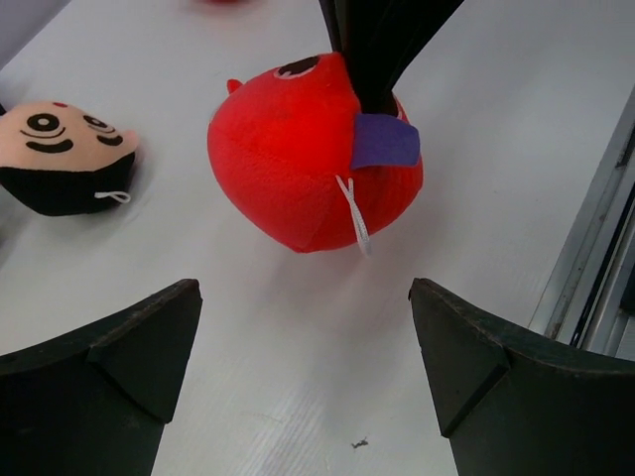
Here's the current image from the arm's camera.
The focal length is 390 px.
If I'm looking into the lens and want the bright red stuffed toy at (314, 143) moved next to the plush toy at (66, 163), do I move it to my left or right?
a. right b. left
a
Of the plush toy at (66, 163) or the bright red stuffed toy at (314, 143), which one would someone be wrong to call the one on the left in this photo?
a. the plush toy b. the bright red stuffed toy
b
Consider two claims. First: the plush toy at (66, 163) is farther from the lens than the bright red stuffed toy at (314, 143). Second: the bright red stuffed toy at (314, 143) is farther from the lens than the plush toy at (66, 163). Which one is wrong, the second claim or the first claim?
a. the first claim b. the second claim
b
